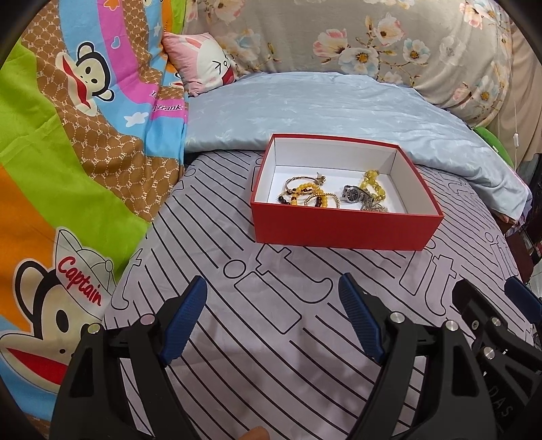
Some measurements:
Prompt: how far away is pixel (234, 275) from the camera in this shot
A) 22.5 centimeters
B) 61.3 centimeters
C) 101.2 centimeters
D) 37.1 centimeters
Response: A) 22.5 centimeters

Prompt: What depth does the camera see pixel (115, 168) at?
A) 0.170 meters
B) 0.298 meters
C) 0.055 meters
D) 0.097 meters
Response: B) 0.298 meters

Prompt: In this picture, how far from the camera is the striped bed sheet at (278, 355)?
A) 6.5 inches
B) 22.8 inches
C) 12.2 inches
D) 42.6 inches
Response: A) 6.5 inches

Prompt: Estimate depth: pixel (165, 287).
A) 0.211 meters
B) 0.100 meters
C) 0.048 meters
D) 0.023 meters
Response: A) 0.211 meters

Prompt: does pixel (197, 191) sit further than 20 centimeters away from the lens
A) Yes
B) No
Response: A) Yes

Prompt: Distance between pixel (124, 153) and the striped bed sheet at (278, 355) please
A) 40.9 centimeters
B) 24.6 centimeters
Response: A) 40.9 centimeters

